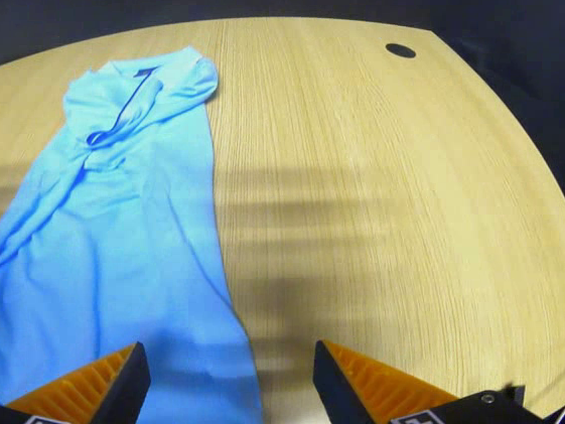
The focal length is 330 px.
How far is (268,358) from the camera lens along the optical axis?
202 millimetres

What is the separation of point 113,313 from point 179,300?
0.053 metres

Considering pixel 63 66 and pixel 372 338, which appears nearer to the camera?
pixel 372 338

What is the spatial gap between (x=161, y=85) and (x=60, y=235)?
24.8cm

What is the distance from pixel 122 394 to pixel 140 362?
30 millimetres

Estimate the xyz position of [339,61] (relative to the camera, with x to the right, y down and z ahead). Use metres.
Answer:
(0.094, -0.248, 0.428)

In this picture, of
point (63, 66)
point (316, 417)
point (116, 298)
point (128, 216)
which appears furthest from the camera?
point (63, 66)

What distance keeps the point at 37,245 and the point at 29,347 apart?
10.6cm

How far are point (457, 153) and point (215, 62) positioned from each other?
351mm

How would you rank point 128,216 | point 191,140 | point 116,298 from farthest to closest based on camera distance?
point 191,140, point 128,216, point 116,298

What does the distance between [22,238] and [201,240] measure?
0.171m

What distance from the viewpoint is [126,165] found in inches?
11.04

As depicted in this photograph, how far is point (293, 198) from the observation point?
27.8 cm

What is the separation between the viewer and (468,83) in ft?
1.405

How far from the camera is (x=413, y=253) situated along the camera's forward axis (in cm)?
25.3

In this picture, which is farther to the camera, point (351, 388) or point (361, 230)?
point (361, 230)

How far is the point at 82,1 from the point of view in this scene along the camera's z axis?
399 mm

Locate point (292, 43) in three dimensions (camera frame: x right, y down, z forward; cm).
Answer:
(2.8, -30.6, 46.0)

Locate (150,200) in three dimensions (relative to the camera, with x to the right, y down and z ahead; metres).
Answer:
(-0.111, -0.011, 0.259)

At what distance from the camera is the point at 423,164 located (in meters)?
0.311

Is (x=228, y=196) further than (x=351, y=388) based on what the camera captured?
Yes

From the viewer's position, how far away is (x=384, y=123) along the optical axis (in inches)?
13.63

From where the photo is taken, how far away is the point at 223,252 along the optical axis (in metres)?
0.246
